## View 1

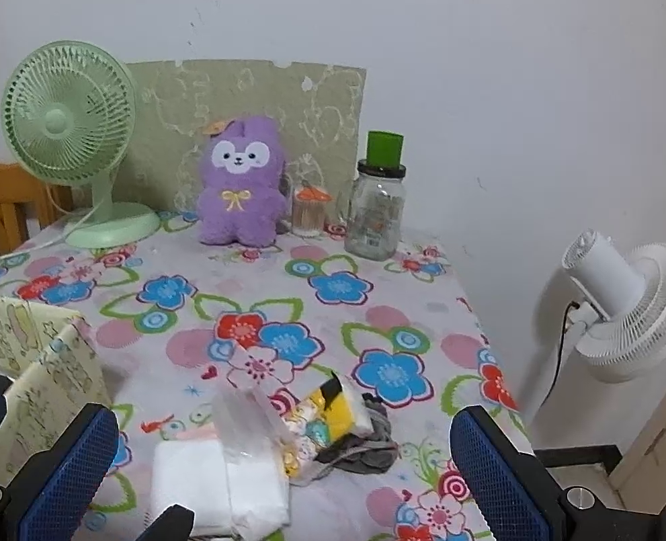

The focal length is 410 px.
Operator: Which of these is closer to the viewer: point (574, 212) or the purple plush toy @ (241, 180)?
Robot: The purple plush toy @ (241, 180)
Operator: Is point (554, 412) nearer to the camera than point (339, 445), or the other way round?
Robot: Point (339, 445)
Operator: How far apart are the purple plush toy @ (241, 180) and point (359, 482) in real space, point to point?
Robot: Approx. 46.5 cm
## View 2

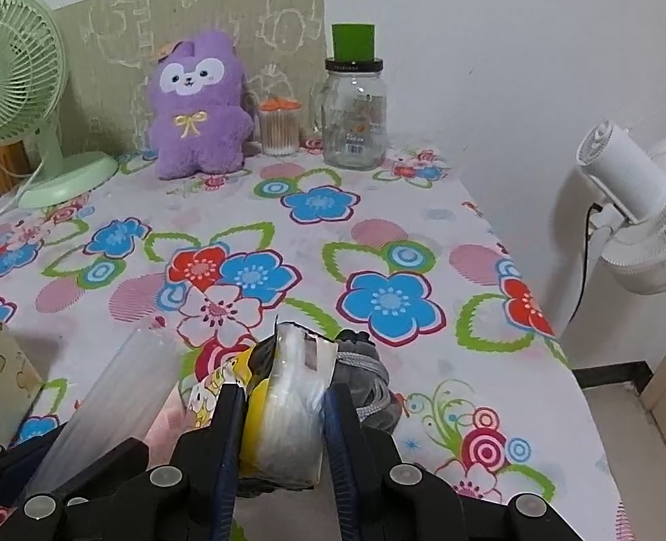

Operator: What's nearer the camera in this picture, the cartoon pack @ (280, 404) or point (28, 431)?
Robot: The cartoon pack @ (280, 404)
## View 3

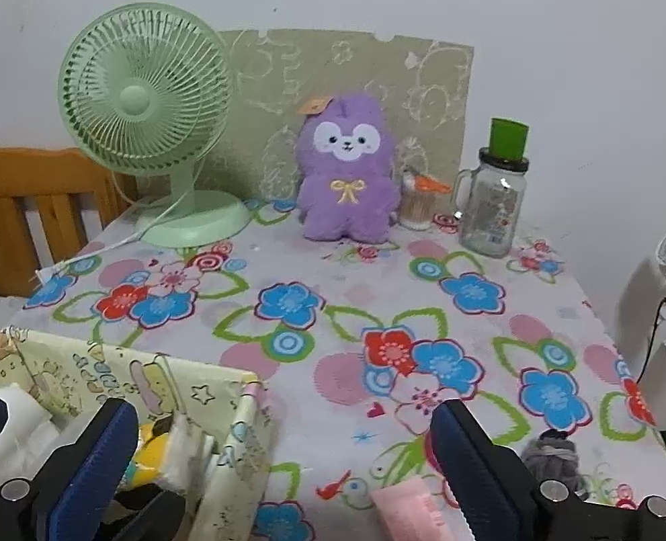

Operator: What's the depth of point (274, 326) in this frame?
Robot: Approx. 40.5 cm
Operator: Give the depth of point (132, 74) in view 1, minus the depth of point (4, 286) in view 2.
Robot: 29.9 cm
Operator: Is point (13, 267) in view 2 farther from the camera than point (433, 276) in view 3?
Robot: Nope
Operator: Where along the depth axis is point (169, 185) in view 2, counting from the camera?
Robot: Approx. 49.8 cm
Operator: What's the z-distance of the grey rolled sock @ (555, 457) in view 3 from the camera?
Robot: Approx. 24.4 cm
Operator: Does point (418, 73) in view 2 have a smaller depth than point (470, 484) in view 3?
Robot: Nope
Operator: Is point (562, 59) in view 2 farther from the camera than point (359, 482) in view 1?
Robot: Yep
